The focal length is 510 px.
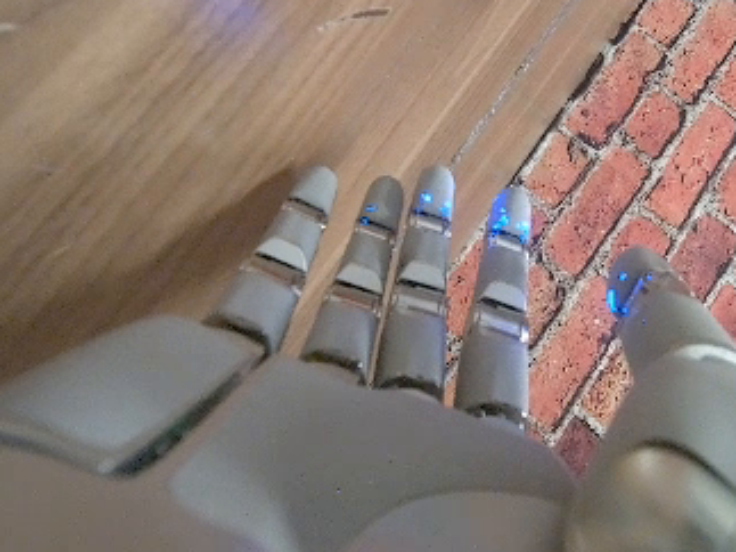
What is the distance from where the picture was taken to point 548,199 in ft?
1.998

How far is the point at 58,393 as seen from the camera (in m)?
0.070

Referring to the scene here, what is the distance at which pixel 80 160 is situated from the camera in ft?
0.402

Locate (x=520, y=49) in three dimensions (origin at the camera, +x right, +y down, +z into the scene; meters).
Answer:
(0.108, -0.147, 0.340)

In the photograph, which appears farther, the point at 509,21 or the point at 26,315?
the point at 509,21

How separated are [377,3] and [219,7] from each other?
2.61 inches

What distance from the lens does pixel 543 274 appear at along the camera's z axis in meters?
0.591

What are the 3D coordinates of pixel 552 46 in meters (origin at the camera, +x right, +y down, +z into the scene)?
(0.157, -0.179, 0.405)

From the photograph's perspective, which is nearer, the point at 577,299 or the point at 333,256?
the point at 333,256

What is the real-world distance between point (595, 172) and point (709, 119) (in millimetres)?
175

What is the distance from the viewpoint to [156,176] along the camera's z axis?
143 mm

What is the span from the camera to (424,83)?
241 millimetres

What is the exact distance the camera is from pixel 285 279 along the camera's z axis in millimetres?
131

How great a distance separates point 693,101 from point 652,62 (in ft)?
0.243

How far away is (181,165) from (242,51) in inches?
1.28

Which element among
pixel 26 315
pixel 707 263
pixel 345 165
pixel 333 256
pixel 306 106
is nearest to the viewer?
pixel 26 315

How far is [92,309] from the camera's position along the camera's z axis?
155 millimetres

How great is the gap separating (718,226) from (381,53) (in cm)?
57.8

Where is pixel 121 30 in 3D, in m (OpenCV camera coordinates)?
(-0.047, -0.045, 0.111)

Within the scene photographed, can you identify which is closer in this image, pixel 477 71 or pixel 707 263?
pixel 477 71

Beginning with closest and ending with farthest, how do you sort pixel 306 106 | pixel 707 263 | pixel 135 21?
1. pixel 135 21
2. pixel 306 106
3. pixel 707 263

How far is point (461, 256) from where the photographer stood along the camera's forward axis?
61.0 centimetres

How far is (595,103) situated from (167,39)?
635mm
